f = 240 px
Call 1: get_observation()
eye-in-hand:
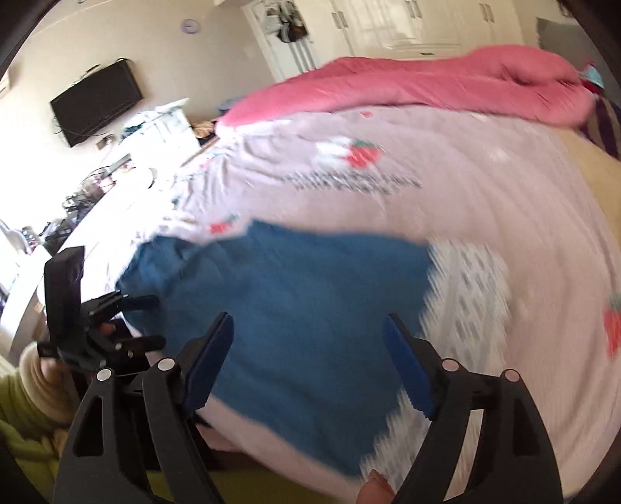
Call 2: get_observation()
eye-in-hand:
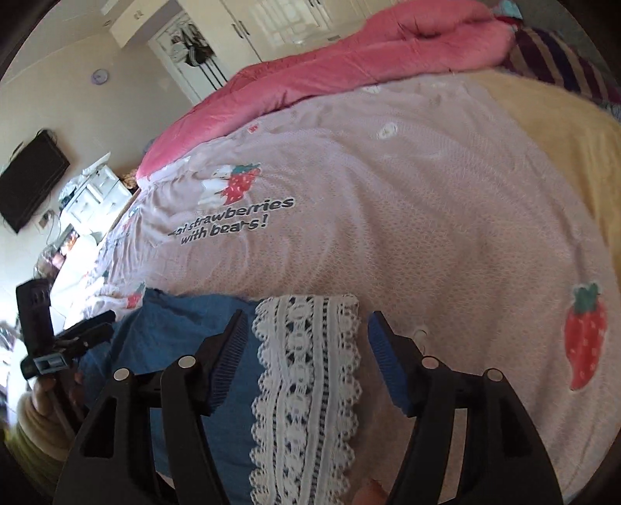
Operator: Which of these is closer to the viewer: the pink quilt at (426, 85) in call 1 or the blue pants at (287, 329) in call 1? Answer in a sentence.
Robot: In the comparison between the pink quilt at (426, 85) in call 1 and the blue pants at (287, 329) in call 1, the closer to the camera is the blue pants.
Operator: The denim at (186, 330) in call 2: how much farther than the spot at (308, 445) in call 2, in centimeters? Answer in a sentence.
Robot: The denim at (186, 330) in call 2 sits deeper in the scene than the spot at (308, 445) in call 2, by 10 cm.
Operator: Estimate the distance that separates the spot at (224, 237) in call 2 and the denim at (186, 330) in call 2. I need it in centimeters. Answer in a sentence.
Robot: Taking depth into account, the spot at (224, 237) in call 2 and the denim at (186, 330) in call 2 are 14 cm apart.
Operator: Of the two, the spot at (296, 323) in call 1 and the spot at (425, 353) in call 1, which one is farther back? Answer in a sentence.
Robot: Between the spot at (296, 323) in call 1 and the spot at (425, 353) in call 1, the greater distance from the camera belongs to the spot at (296, 323) in call 1.
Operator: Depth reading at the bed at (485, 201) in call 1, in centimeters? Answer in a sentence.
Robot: The estimated depth of the bed at (485, 201) in call 1 from the camera is 23 cm.
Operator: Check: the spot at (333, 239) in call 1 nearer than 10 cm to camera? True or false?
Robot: false
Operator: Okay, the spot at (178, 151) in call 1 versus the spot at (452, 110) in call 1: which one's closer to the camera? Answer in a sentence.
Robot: From the camera's viewpoint, the closer of the spot at (178, 151) in call 1 and the spot at (452, 110) in call 1 is the spot at (452, 110) in call 1.
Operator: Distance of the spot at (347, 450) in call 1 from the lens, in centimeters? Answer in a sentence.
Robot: Looking through the camera, the spot at (347, 450) in call 1 is about 12 cm away.
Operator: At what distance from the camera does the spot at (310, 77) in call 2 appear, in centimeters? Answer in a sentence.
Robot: The range from the camera to the spot at (310, 77) in call 2 is 49 cm.
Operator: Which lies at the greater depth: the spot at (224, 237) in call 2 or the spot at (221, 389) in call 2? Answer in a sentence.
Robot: In terms of distance to the camera, between the spot at (224, 237) in call 2 and the spot at (221, 389) in call 2 the larger belongs to the spot at (224, 237) in call 2.
